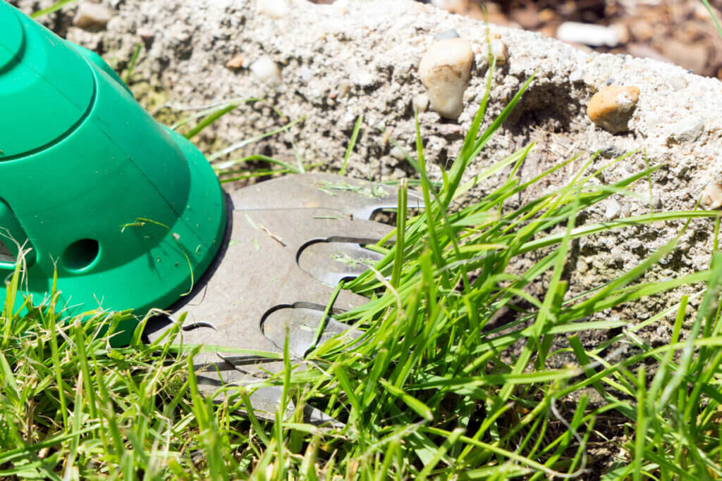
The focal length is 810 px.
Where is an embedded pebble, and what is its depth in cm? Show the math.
Location: (447, 75)
Edge pixels: (444, 117), (449, 38)
Apparent span = √((449 − 444)² + (117 − 38)²) = 79 px
Physical span ≈ 2.7 cm
Depth = focal length × physical span / apparent span = 810 × 2.7 / 79 = 27.7 cm
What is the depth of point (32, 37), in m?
0.23
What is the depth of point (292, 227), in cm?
27.3
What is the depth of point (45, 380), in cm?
23.3
